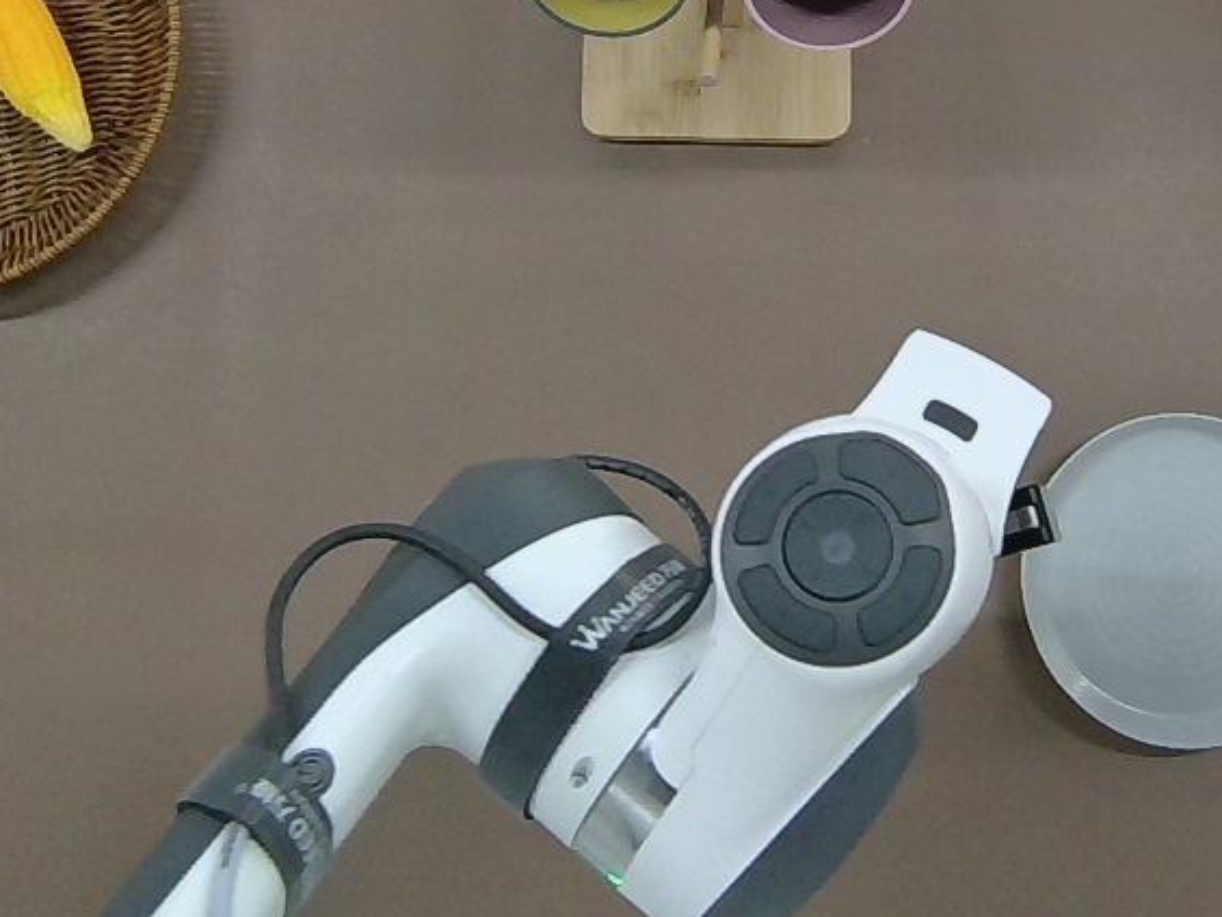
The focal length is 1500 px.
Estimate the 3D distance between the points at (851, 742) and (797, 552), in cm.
6.9
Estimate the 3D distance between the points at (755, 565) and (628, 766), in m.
0.081
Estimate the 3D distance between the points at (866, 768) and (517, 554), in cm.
12.8
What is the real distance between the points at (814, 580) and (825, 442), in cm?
4.1
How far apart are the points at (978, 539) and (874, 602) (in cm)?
4.4
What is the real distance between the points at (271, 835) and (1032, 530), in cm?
35.3
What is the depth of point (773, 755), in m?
0.440
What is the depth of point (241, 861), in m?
0.412
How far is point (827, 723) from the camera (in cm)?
43.8
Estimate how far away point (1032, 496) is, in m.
0.666
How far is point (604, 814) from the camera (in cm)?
45.9
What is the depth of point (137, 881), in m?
0.404
